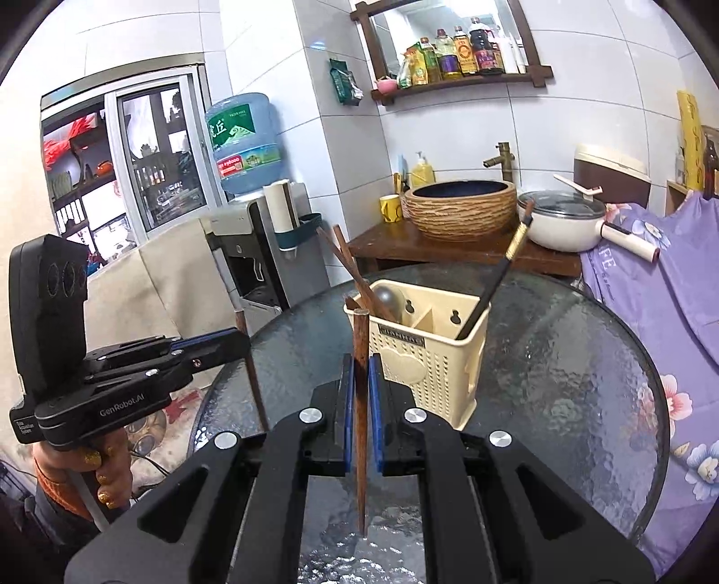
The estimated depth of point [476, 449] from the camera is 6 cm.
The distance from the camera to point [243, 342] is 16 cm.
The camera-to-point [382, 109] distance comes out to 107 cm.
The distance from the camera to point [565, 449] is 21 cm.
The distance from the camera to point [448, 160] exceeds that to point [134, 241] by 22 cm.
